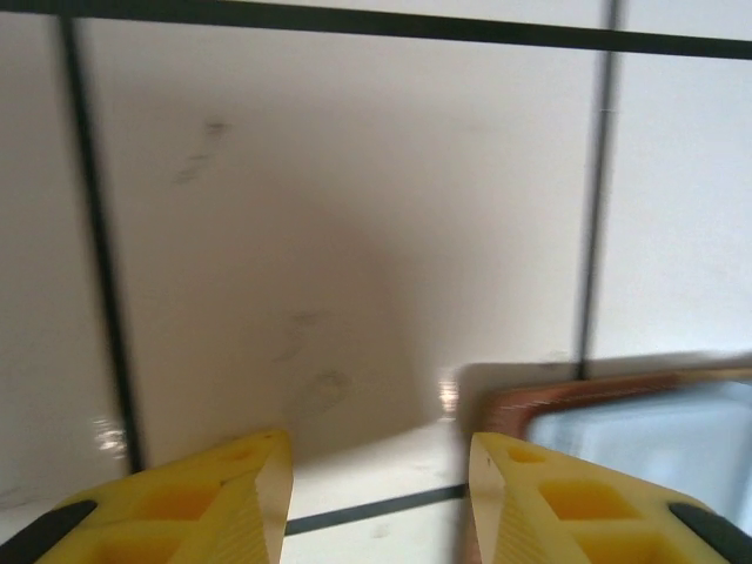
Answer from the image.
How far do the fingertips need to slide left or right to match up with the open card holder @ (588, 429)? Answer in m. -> It's 0.047 m to the right.
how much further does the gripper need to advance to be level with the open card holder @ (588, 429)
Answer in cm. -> 1.0 cm along the approach axis.
